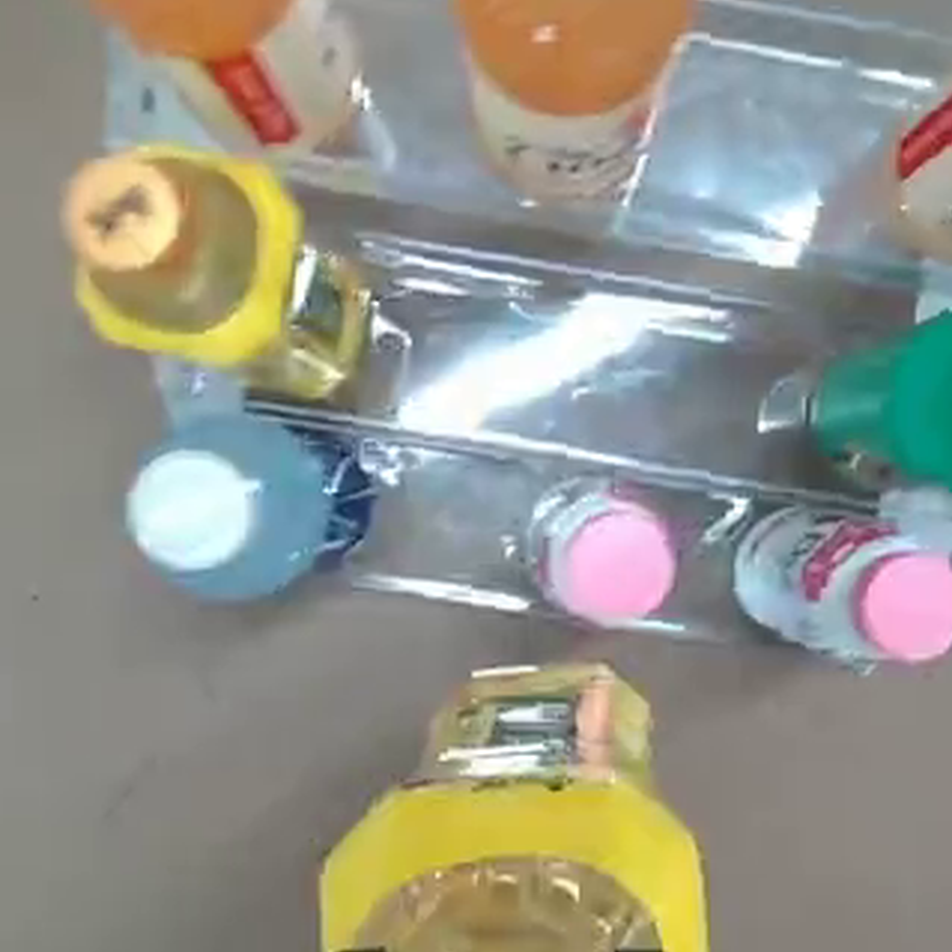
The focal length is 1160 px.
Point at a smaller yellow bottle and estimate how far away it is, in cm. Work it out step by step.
Location: (198, 267)
Edges: (187, 357), (252, 162)
Size in pixels = sqrt((252 - 187)^2 + (357 - 162)^2) = 206 px
Real size: about 5.9 cm
Depth = focal length * real size / size in pixels = 1160 * 5.9 / 206 = 33.2 cm
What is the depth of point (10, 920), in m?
0.61
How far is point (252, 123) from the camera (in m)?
0.36
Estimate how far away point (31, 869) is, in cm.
61.0
